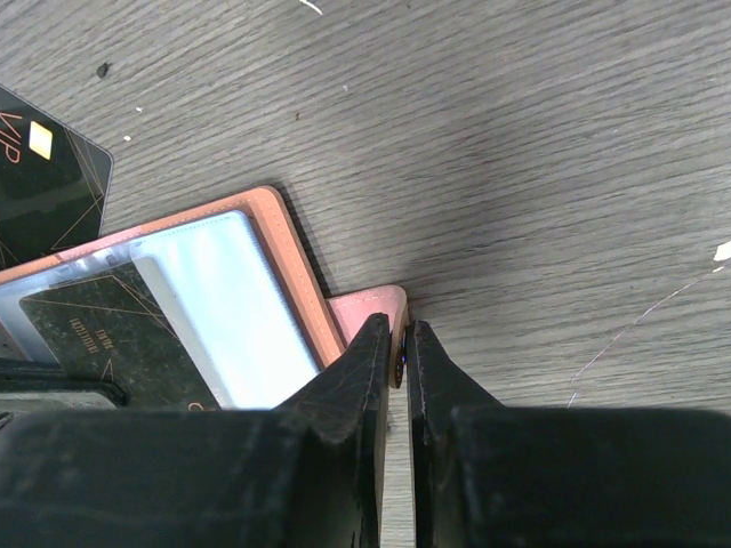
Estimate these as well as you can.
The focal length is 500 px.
Q: my fingertips and the black credit card seen at 43,168: how far apart?
A: about 14.0 cm
